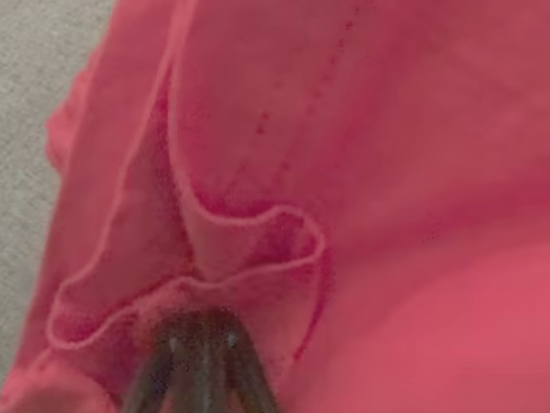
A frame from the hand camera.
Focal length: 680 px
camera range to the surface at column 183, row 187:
3.4 in
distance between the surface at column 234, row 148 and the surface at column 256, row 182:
0.2 in
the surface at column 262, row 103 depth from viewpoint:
3.4 in
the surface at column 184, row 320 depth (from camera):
3.8 in
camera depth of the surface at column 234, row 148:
3.5 in
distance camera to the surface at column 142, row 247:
3.7 in
